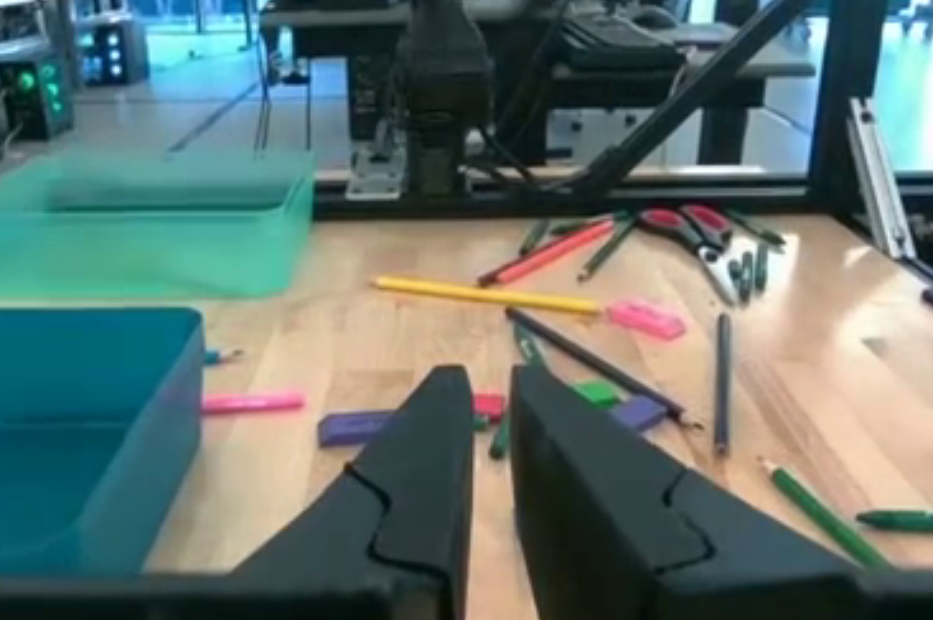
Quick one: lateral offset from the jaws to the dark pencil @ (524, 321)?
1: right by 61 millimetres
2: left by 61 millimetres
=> 1
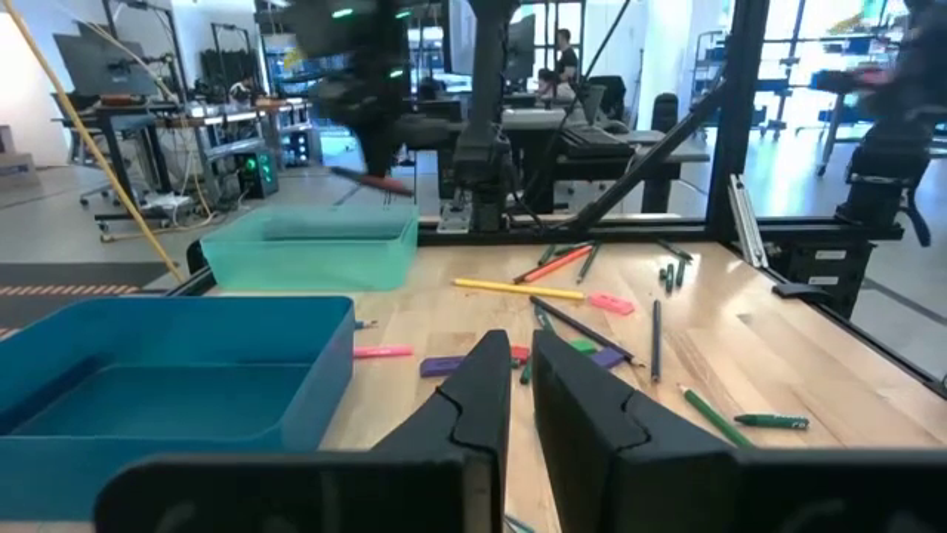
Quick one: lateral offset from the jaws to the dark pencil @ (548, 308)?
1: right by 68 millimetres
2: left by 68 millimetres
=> 1
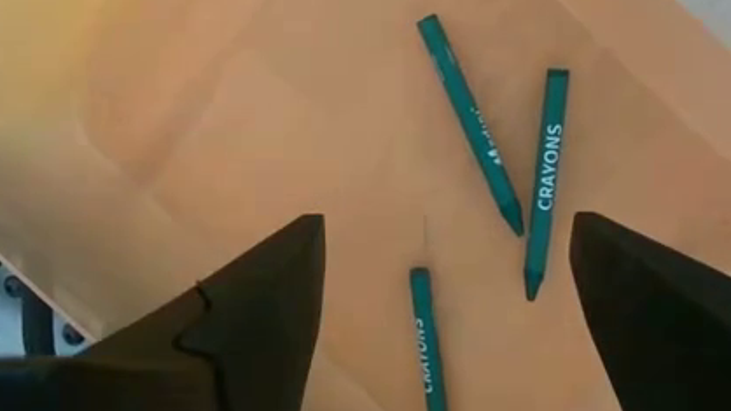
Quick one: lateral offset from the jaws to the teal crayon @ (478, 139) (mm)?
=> Right by 18 millimetres
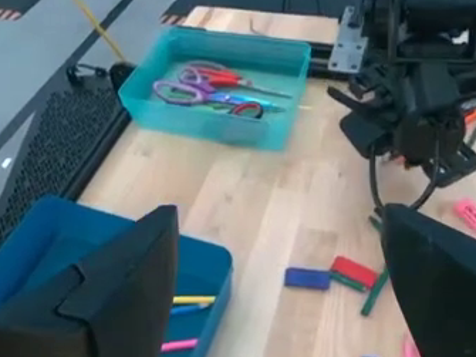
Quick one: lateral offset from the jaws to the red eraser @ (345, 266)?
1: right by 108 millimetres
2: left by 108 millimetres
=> 1
